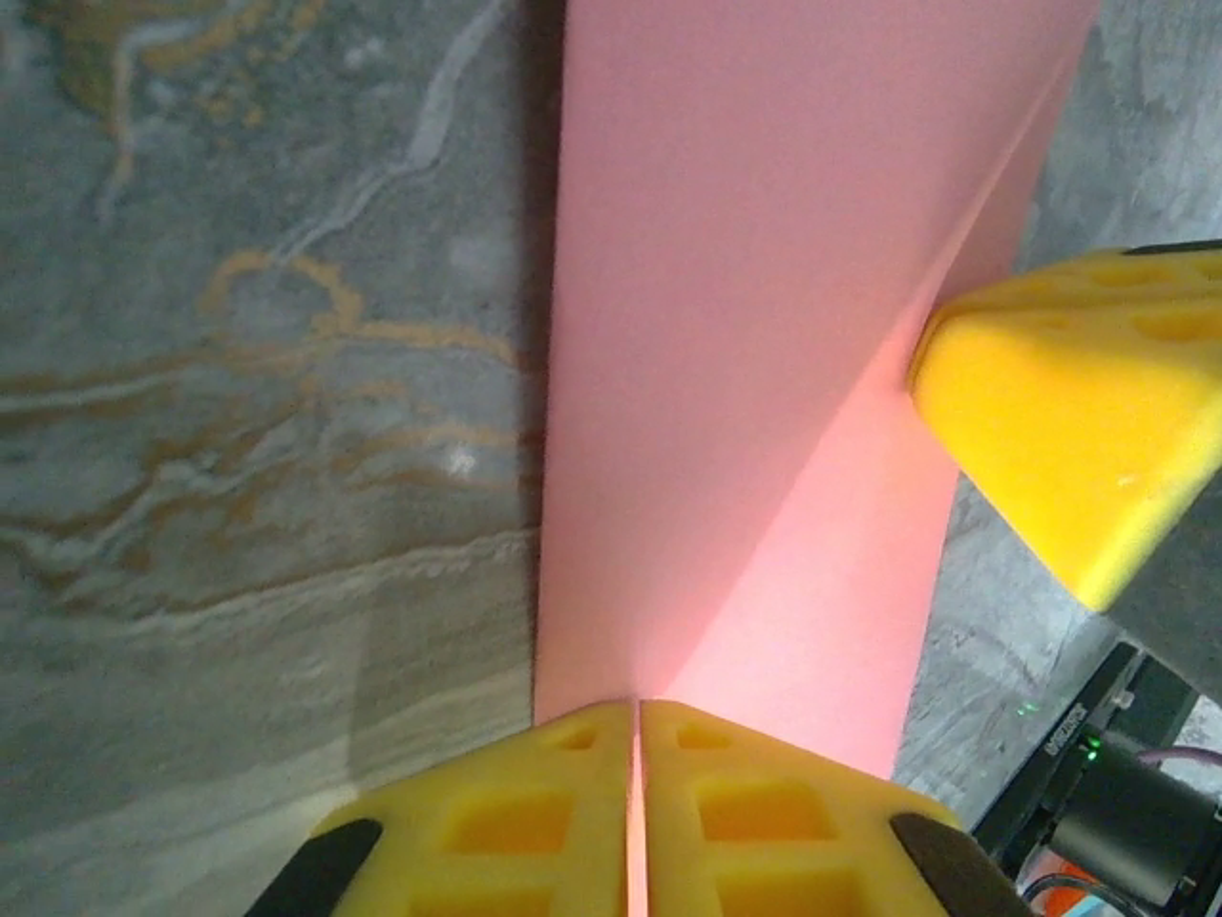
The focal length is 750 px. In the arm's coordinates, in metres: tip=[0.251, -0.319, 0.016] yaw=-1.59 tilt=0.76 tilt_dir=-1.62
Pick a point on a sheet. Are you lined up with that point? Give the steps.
Sheet: at (764, 384)
Going straight down, the gripper lands at: (621, 734)
Offset right in the picture ≈ 0.021 m
Offset up in the picture ≈ 0.041 m
Picture right, in the arm's axes = (cos(yaw), sin(yaw)) = (cos(-1.59), sin(-1.59)) = (-0.019, -1.000)
Picture up, in the arm's axes = (-sin(yaw), cos(yaw)) = (1.000, -0.019)
Move = offset right × picture right + offset up × picture up = 0.021 × (-0.019, -1.000) + 0.041 × (1.000, -0.019) = (0.041, -0.022) m
Goal = tip + move = (0.251, -0.319) + (0.041, -0.022) = (0.292, -0.341) m
Length of the move = √(0.041² + (-0.022)²) = 0.047 m
Lined up (within 0.02 m)? 0.047 ≥ 0.02, so no
